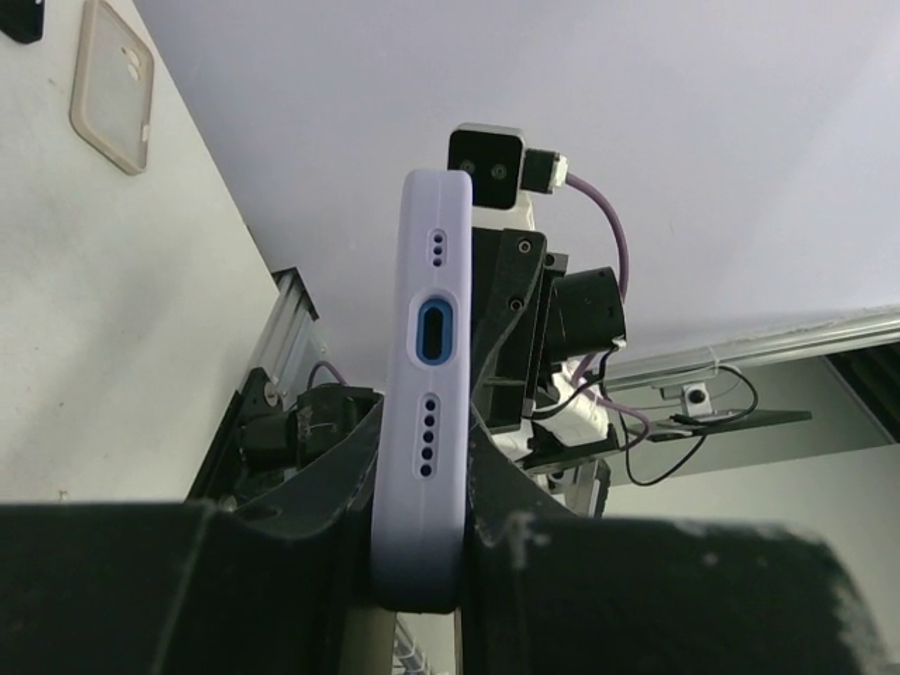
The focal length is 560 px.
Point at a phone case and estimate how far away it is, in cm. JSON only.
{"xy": [423, 446], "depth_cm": 8.3}
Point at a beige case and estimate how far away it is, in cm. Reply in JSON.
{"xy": [114, 71], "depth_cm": 49.6}
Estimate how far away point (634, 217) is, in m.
0.775
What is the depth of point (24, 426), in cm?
35.1
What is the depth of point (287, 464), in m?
0.572
